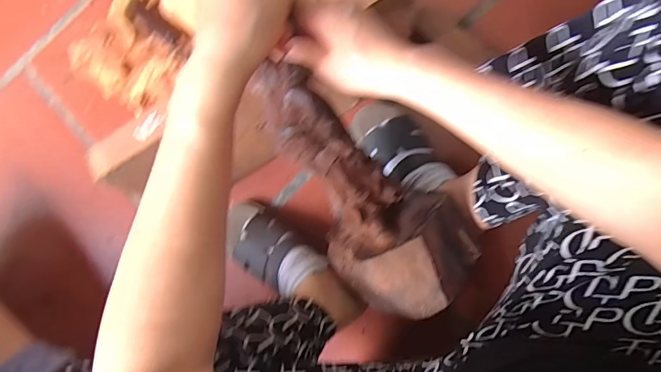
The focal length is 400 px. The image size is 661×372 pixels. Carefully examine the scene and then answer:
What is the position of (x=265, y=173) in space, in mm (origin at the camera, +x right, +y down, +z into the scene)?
(-105, -20, 648)

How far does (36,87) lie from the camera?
28.16 inches

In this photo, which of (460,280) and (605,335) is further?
(460,280)

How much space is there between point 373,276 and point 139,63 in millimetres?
417

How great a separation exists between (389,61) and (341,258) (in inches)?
10.60

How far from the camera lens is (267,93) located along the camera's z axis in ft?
1.31

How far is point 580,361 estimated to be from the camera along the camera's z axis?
13.32 inches

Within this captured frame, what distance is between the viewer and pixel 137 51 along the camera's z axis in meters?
0.55

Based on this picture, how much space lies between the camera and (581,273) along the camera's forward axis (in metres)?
0.34

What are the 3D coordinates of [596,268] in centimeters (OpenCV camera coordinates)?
(21.8, 6.8, 33.0)

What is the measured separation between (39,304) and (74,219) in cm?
15.0

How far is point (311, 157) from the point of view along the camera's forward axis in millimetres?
422

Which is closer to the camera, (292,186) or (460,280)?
(460,280)

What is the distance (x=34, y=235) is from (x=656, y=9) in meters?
0.85

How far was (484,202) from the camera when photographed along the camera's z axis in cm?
46.0

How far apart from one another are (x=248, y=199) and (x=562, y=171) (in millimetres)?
473

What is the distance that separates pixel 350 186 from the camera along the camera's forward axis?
43.5 cm

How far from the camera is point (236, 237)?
620 mm

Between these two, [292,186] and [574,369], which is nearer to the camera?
[574,369]

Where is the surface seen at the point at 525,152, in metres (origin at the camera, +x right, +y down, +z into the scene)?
(0.134, -0.023, 0.276)

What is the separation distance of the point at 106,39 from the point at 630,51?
0.59 meters

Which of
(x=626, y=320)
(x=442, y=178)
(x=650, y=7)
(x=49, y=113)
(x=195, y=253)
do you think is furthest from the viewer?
(x=49, y=113)

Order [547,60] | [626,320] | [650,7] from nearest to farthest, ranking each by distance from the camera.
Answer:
[650,7], [626,320], [547,60]
